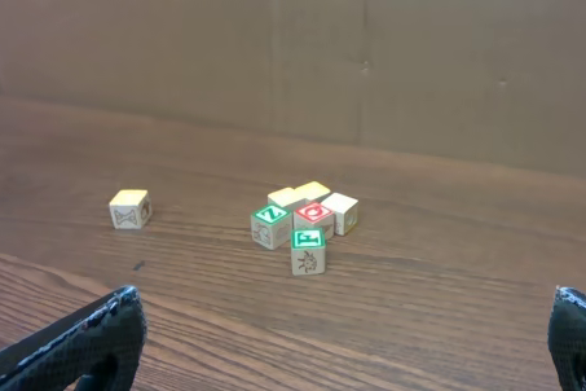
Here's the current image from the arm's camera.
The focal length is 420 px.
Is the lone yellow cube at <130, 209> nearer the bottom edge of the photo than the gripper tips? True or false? False.
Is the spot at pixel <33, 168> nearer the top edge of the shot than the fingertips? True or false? True.
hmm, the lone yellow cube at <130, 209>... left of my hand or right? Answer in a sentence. Horizontally, the lone yellow cube at <130, 209> is offset from the gripper to the left.
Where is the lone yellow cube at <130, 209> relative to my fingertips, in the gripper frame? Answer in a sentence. In the gripper's own frame, the offset from the fingertips to the lone yellow cube at <130, 209> is 22.4 cm to the left, 15.8 cm down and 29.7 cm forward.
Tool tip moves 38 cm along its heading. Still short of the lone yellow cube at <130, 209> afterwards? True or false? False.
